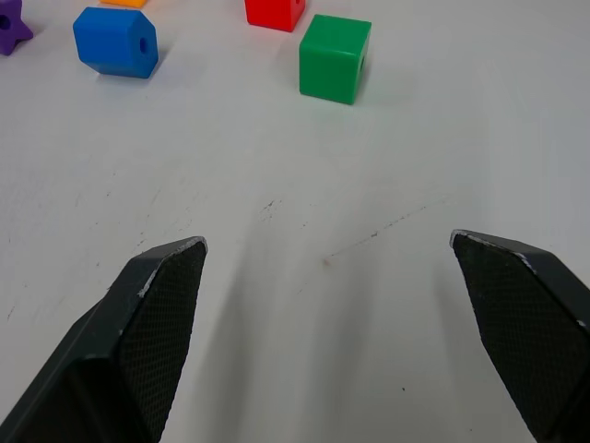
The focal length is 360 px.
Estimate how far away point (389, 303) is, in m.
0.130
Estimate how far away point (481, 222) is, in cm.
14.8
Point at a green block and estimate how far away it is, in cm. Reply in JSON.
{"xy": [334, 57], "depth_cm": 16.5}
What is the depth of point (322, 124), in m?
0.180
